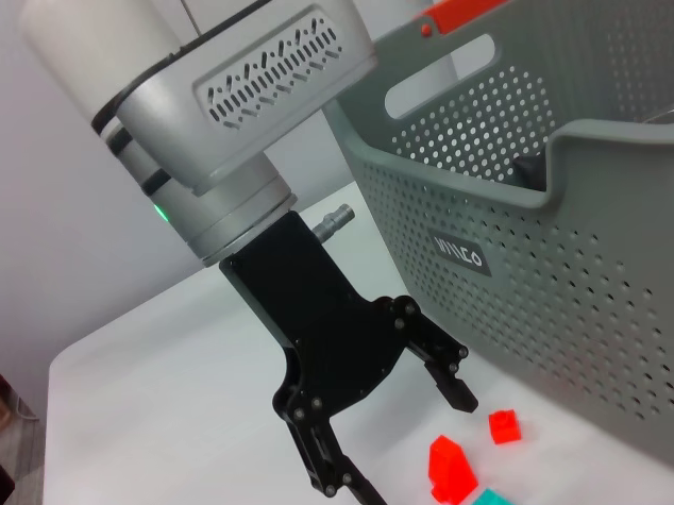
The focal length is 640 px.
For this image, determine the depth of the spot at (522, 399). Give it in mm.
roughly 394 mm
What's the distance to the spot at (658, 129) from the camera position in mm?
roughly 196 mm
What distance is the spot at (204, 230) from the camera at in mm?
roughly 293 mm
Quick one: depth of the spot at (433, 307) in mm?
roughly 465 mm
What's the depth of the spot at (469, 106) in this frame in mm?
roughly 532 mm
Check whether the distance from the camera to the spot at (437, 348) is below 240 mm.
no
